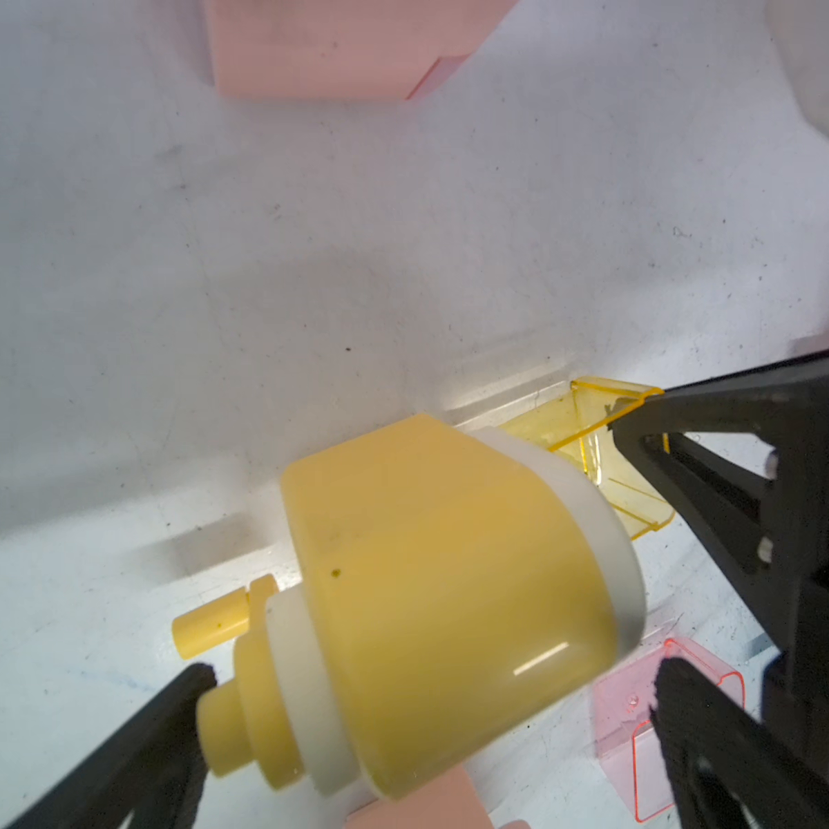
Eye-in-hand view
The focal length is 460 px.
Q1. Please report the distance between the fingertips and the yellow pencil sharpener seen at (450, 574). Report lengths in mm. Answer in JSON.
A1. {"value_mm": 29}

